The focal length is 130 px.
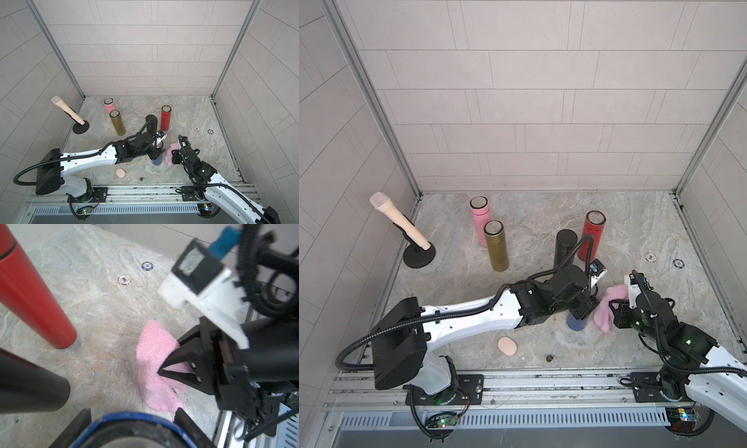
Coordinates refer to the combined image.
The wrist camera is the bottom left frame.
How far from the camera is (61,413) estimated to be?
0.210m

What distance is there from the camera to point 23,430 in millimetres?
188

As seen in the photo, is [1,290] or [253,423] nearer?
[1,290]

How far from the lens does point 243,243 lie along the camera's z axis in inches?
3.68

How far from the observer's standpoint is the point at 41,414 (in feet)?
0.665

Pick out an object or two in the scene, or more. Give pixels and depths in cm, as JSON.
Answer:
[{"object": "pink cloth", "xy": [152, 350], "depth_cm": 17.0}]

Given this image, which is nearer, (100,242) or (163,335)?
(163,335)

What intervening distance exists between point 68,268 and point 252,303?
1.527ft

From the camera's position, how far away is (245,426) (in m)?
0.257

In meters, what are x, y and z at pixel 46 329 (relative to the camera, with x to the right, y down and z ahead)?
(-0.186, -0.012, 0.204)

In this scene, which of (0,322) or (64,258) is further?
(64,258)

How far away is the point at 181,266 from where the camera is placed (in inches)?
4.03

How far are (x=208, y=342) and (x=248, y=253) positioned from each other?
0.229ft

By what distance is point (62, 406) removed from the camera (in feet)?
0.706

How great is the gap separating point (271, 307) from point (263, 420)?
10.17 inches

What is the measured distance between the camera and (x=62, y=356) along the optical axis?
0.255m

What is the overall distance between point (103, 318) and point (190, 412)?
10.94 inches

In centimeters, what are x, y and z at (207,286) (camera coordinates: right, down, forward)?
(4.3, -3.5, 10.4)
